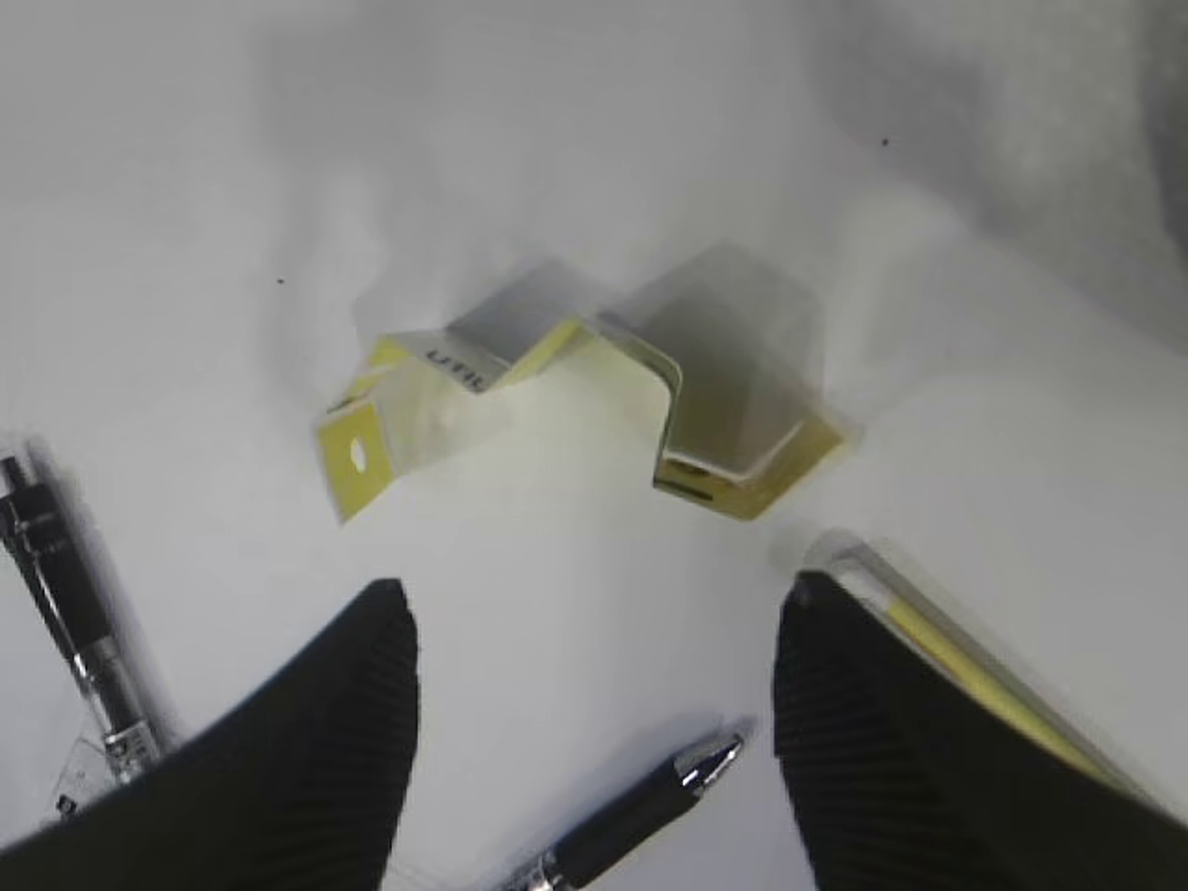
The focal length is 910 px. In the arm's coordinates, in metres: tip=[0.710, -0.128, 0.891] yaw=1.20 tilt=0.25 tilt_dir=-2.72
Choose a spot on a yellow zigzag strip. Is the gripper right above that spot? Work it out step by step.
Yellow zigzag strip: at (728, 490)
Going straight down, the gripper lands at: (652, 419)
Gap right in the picture ≈ 0.018 m
Gap up in the picture ≈ -0.010 m
Picture right, in the arm's axes = (cos(yaw), sin(yaw)) = (cos(1.20), sin(1.20)) = (0.362, 0.932)
Picture up, in the arm's axes = (-sin(yaw), cos(yaw)) = (-0.932, 0.362)
Move = gap right × picture right + gap up × picture up = 0.018 × (0.362, 0.932) + (-0.010) × (-0.932, 0.362) = (0.016, 0.013) m
Goal = tip + move = (0.710, -0.128) + (0.016, 0.013) = (0.726, -0.115) m
Length of the move = √(0.016² + 0.013²) = 0.021 m
Lined up (within 0.02 m)? 0.021 ≥ 0.02, so no
